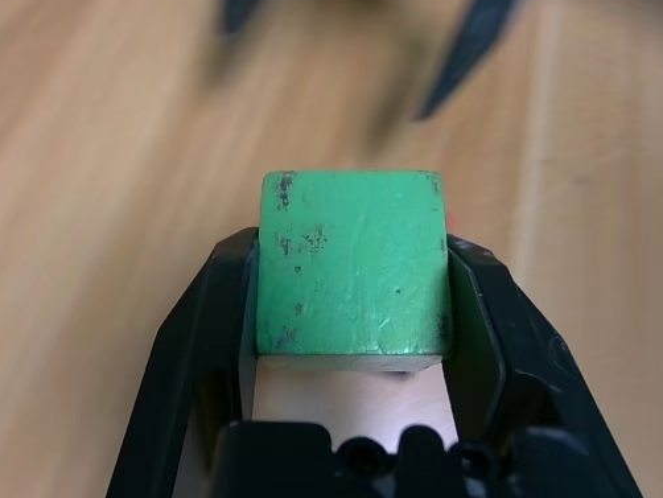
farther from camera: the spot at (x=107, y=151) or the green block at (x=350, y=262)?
My answer is the spot at (x=107, y=151).
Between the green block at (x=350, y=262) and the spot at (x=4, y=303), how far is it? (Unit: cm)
Somewhere around 15.0 cm.
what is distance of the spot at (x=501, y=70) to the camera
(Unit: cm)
Its depth is about 25.2 cm.
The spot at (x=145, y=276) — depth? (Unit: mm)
Maybe 198 mm.
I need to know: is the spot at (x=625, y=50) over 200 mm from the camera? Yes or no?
yes
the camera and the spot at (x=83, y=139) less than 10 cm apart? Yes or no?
no
